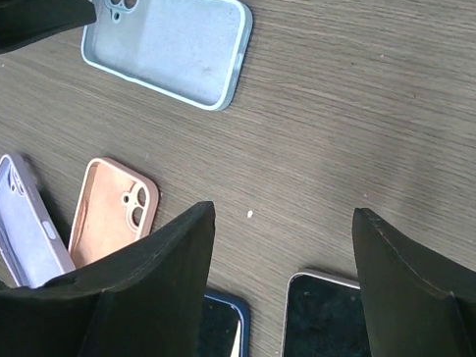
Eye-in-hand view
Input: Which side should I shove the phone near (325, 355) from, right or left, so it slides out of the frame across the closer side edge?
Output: left
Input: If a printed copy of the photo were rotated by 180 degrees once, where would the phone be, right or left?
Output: left
